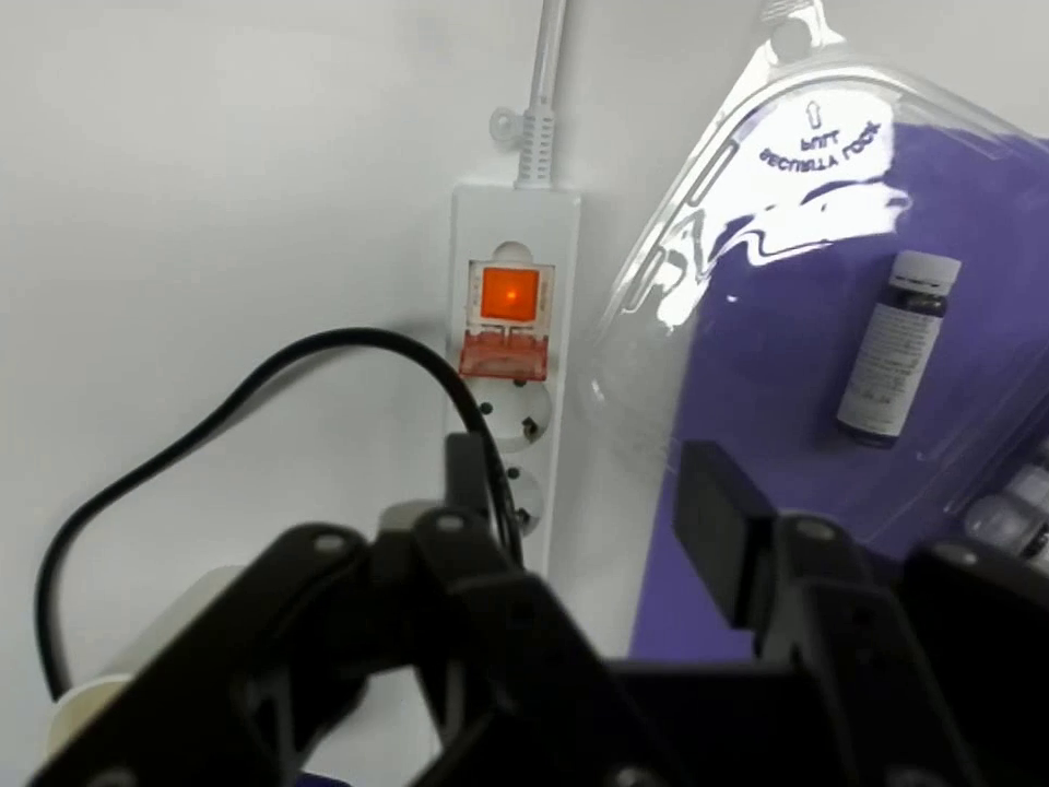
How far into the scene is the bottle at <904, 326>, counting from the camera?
12.5 inches
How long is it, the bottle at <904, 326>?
3.1 inches
